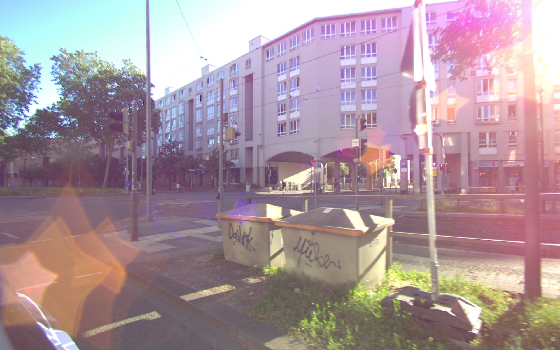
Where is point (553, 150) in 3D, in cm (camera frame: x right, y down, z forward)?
(2813, -226, 2943)

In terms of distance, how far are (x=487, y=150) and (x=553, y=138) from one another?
19.4 feet

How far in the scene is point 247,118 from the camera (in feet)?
149

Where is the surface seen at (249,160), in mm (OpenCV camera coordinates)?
(-4129, -2073, 45362)

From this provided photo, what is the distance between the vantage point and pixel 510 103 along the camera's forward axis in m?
30.4

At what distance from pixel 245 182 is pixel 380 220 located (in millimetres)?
35226

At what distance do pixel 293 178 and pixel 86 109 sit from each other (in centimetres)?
2988

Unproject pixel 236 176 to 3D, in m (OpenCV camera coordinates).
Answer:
(-7.22, 0.51, 53.48)

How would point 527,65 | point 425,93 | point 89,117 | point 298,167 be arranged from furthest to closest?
point 298,167 → point 89,117 → point 527,65 → point 425,93

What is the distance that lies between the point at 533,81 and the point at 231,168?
1580 inches

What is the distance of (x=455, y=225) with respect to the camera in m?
9.19

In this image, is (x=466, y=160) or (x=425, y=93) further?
(x=466, y=160)

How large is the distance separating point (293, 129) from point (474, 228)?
30.5 meters

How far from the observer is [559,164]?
3380cm

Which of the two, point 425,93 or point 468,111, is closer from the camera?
point 425,93

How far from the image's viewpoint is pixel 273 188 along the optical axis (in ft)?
140

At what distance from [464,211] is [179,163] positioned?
162 feet

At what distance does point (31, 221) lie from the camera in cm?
1103

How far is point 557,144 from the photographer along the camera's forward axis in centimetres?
2949

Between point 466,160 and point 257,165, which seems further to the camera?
point 257,165

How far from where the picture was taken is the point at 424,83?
2.76 meters

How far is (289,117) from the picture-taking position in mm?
38606

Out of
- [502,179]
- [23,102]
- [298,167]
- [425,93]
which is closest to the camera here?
[425,93]
